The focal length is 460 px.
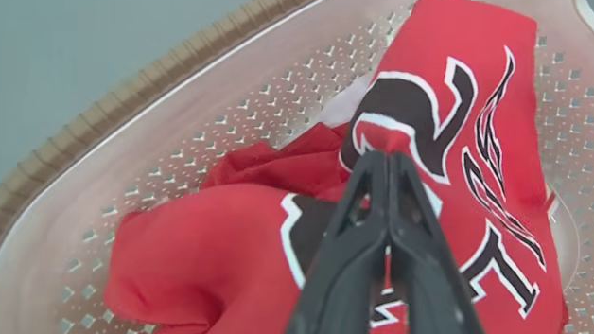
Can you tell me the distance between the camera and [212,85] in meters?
0.20

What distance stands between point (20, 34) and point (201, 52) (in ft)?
0.70

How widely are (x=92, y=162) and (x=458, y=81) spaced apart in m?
0.14

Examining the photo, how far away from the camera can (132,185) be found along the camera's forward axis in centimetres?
22.5

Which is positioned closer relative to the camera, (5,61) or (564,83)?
(564,83)

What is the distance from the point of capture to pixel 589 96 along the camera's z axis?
0.664 ft

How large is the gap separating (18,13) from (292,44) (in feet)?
0.74

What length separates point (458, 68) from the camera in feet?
0.41

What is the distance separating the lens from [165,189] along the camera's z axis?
0.24m

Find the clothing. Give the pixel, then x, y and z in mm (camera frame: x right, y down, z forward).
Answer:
(474, 102), at (53, -19, 129)

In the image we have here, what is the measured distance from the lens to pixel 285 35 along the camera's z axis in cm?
20.6

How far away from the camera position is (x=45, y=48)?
33.0 centimetres

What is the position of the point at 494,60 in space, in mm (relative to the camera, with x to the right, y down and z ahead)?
(64, -35, 139)

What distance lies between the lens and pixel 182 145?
0.23m

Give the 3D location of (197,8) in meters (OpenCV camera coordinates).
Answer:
(-0.069, -0.111, 0.331)

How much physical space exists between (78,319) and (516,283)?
0.576 ft

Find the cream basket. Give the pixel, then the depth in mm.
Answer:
(59, 149), 174 mm

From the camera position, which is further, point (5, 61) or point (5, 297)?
point (5, 61)

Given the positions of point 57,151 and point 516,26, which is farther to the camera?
point 57,151
